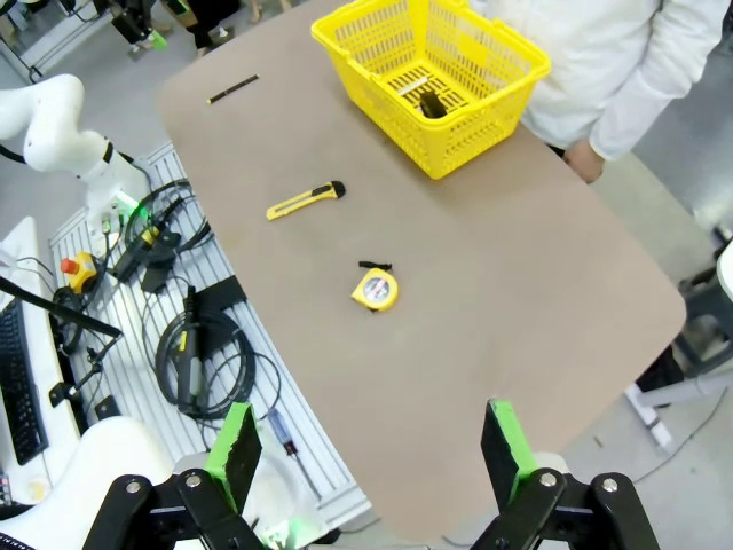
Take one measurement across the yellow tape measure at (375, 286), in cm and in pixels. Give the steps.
Real size ≈ 5.9 cm
Edge pixels: (359, 282), (397, 292)
Apparent size = sqrt((397 - 359)^2 + (292 - 282)^2) = 39 px
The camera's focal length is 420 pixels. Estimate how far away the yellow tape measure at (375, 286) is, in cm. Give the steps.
Distance = focal length * real size / apparent size = 420 * 5.9 / 39 = 63.5 cm
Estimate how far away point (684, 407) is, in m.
1.287
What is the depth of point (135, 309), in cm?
86.2
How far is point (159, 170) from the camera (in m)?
0.999
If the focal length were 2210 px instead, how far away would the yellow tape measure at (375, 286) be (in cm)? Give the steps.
Distance = focal length * real size / apparent size = 2210 * 5.9 / 39 = 334.3 cm
